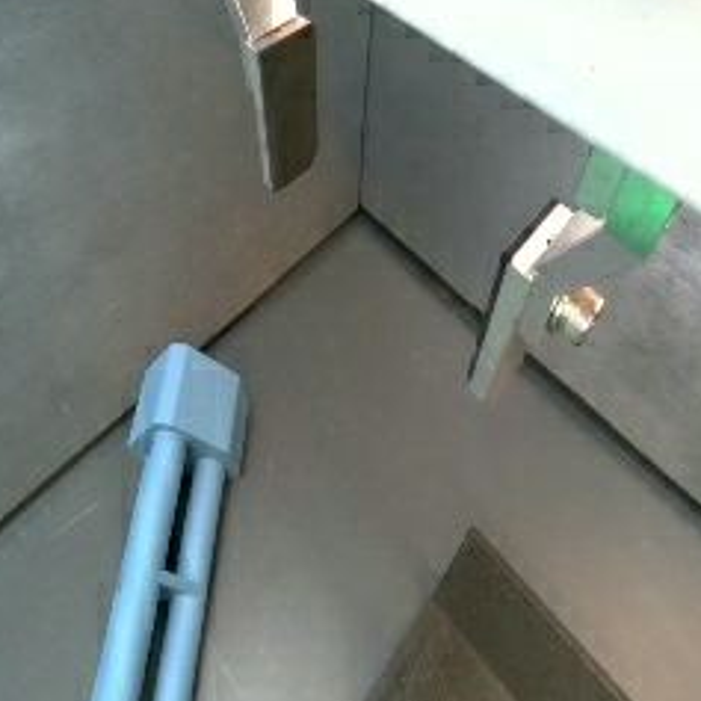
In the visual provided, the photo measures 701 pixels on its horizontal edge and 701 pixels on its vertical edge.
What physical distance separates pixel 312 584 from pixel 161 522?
0.09m

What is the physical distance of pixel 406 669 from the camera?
0.806 feet

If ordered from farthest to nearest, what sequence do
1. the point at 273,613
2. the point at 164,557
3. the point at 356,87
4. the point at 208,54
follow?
the point at 356,87, the point at 208,54, the point at 273,613, the point at 164,557

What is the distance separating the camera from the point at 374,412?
325 millimetres

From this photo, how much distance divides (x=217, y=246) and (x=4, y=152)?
0.13m

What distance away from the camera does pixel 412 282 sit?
1.244 feet

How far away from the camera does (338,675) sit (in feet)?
0.82

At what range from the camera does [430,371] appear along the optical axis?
34.1 cm

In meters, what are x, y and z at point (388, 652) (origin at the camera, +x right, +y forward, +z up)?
(0.021, 0.256, -0.126)

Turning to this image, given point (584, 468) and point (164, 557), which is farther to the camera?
point (584, 468)

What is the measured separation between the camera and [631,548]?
11.09 inches

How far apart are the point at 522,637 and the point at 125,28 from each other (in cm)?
36.6

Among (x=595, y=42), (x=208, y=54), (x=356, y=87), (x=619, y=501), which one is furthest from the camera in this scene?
(x=356, y=87)

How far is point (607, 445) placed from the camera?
0.31 meters

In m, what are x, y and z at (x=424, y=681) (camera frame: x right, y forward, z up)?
(0.039, 0.243, -0.131)

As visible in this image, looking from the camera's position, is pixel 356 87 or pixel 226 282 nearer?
pixel 226 282

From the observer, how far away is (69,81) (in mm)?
289

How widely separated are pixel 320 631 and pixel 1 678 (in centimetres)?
17.4

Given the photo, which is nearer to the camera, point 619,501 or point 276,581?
point 276,581

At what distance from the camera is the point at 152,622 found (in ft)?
0.75

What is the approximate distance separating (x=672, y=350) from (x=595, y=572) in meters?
0.12

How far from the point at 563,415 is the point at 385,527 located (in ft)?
0.46

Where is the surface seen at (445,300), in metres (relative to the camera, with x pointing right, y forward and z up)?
(0.076, 0.371, 0.030)
